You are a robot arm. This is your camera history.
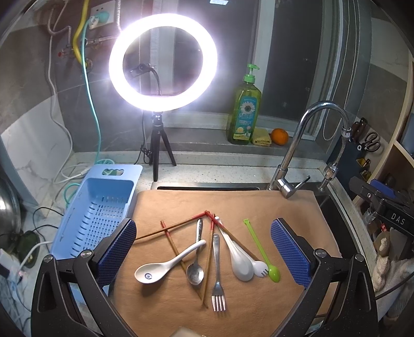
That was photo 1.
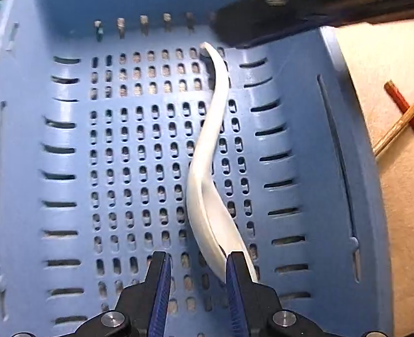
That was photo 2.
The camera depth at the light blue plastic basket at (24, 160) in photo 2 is 0.147 meters.
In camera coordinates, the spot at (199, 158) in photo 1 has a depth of 0.578 meters.
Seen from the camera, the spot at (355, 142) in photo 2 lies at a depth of 0.127 meters.
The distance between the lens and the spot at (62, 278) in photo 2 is 0.160 meters.
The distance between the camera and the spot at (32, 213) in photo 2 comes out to 0.150 meters.
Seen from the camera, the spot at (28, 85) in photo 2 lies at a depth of 0.156 meters.
